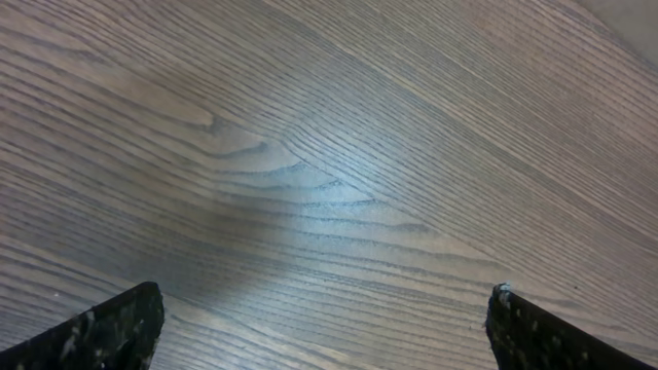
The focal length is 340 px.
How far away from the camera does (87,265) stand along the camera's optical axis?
0.690 feet

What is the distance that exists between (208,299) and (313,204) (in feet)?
0.324

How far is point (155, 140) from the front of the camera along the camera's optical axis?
0.718 ft

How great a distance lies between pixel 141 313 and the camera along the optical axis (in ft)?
0.278

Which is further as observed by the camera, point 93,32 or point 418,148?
point 418,148

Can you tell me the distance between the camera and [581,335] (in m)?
0.067

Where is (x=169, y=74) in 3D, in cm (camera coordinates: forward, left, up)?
(22.0, 10.7, 7.4)

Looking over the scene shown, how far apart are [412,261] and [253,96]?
7.00 inches

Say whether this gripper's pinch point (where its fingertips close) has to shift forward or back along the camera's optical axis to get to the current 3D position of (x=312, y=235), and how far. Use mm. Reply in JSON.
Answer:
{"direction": "forward", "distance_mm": 153}

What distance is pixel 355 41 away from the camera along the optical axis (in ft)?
0.831

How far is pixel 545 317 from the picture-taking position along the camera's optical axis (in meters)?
0.074

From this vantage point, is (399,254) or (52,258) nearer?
(52,258)

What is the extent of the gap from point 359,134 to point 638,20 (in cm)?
31.3

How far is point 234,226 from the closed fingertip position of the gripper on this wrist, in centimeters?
15.3

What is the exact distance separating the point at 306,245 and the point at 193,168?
9.6cm

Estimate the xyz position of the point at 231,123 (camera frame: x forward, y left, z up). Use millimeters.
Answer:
(231, 68, 43)

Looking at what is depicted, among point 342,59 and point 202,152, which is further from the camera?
point 342,59

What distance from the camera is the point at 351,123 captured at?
0.254 meters

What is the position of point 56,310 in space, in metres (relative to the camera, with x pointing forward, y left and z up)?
(0.206, 0.171, -0.078)

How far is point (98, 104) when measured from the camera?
0.209m

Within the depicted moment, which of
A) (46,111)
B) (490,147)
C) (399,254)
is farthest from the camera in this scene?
(490,147)

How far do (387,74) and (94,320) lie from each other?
0.797ft

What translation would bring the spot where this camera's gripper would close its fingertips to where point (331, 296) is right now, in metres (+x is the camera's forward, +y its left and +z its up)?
(0.159, -0.002, -0.050)

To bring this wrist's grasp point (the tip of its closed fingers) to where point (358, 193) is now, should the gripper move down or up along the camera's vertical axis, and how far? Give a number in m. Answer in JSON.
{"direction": "up", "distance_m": 0.028}

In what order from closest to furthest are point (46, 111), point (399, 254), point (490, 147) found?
point (46, 111) < point (399, 254) < point (490, 147)

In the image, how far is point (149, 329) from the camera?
88 mm

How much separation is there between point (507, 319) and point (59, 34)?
274 millimetres
